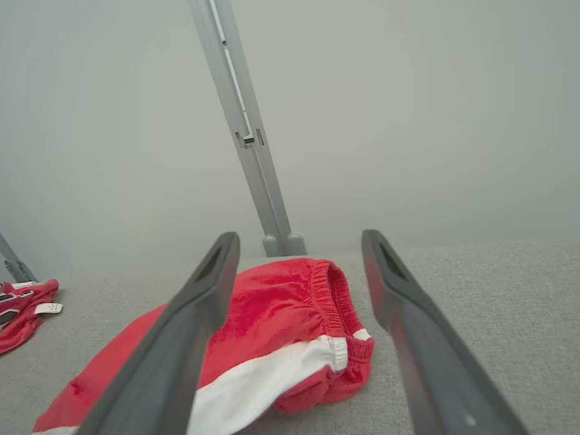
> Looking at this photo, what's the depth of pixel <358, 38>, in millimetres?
Approximately 530 mm
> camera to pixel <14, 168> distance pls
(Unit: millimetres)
Approximately 881 mm
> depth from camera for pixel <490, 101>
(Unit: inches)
Approximately 20.7 in
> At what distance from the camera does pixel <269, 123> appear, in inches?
Approximately 25.3 in
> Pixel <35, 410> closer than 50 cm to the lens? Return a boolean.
True
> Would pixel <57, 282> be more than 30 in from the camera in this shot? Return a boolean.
False
